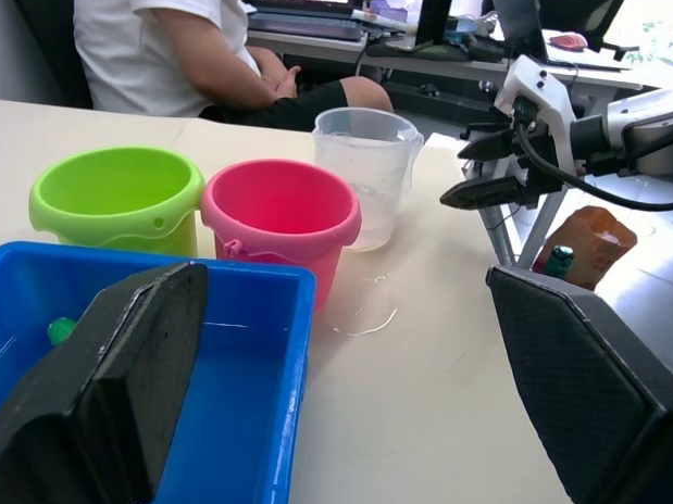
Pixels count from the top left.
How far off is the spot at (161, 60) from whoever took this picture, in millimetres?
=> 882
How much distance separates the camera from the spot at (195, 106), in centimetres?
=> 94.0
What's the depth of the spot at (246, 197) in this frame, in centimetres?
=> 36.2
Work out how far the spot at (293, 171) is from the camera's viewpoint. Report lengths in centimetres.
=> 37.5
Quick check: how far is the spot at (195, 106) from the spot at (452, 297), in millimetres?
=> 777
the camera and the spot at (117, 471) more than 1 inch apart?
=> Yep.
